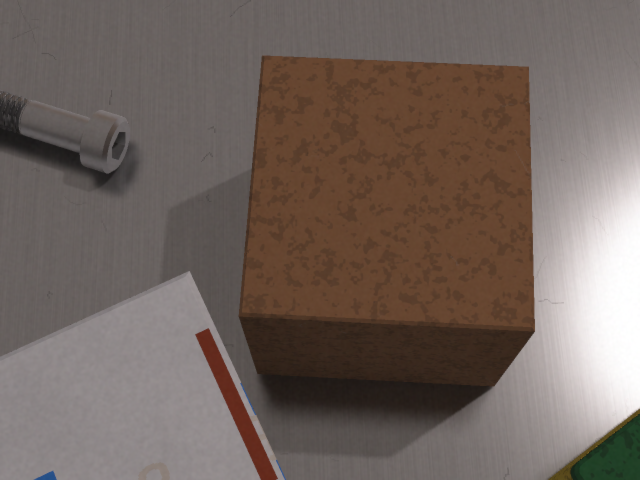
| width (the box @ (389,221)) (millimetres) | 69 |
